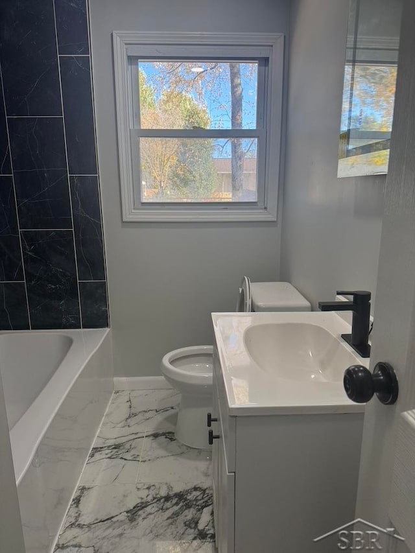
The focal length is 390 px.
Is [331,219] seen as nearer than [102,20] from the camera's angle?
Yes

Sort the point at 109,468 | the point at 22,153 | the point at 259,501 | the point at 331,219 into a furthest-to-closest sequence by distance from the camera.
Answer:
the point at 22,153
the point at 109,468
the point at 331,219
the point at 259,501

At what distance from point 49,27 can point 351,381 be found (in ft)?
8.35

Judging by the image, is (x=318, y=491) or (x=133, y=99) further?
(x=133, y=99)

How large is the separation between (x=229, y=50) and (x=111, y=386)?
226cm

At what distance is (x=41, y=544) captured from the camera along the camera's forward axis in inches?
56.1

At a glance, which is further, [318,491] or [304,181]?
[304,181]

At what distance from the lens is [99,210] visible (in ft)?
8.07

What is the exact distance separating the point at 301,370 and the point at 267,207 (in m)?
1.42

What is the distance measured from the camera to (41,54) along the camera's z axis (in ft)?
7.38

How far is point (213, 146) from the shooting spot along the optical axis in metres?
2.48

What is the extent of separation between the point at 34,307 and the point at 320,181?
1943 millimetres

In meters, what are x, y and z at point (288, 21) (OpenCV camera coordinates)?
(0.47, -1.49, 2.28)

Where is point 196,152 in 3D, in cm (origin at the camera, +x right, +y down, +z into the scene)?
(-7, -79, 248)

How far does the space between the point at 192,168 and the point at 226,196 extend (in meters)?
0.29

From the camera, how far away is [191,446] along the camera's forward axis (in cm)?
209

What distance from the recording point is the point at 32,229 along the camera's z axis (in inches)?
97.0

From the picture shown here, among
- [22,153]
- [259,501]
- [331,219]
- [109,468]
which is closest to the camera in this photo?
[259,501]

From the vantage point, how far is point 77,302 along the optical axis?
2.58 metres

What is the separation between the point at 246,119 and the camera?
2.46 metres

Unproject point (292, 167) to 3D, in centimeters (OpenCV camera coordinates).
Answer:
(50, -63, 227)

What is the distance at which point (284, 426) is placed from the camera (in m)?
0.90

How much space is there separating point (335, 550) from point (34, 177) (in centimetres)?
236
